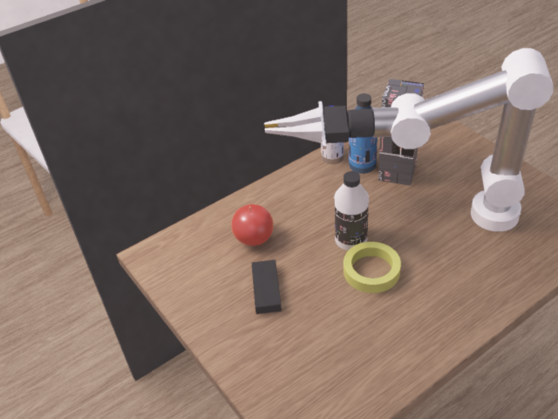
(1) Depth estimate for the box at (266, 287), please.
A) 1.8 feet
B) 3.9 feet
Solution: B
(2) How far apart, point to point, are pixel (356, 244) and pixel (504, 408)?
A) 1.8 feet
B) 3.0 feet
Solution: B
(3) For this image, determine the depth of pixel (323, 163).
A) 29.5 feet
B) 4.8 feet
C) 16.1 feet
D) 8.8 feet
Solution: B
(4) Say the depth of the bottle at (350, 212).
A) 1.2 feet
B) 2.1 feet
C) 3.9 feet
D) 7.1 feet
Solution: C
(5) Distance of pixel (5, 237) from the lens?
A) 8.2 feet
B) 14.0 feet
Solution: A
